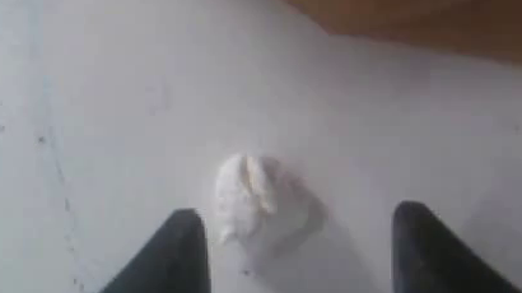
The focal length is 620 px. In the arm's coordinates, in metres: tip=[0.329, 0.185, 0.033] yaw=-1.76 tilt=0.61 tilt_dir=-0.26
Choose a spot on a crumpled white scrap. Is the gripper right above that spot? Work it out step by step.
Crumpled white scrap: at (248, 194)
Where the gripper would land: (311, 266)
Gap right in the image ≈ -0.015 m
Gap up in the image ≈ 0.016 m
Image right, in the arm's axes = (cos(yaw), sin(yaw)) = (cos(-1.76), sin(-1.76)) = (-0.188, -0.982)
Image up, in the arm's axes = (-sin(yaw), cos(yaw)) = (0.982, -0.188)
Move = gap right × image right + gap up × image up = -0.015 × (-0.188, -0.982) + 0.016 × (0.982, -0.188) = (0.019, 0.012) m
Target = tip + move = (0.329, 0.185) + (0.019, 0.012) = (0.348, 0.197) m
Length of the move = √(0.019² + 0.012²) = 0.022 m
Lined up (within 0.02 m)? 0.022 ≥ 0.02, so no
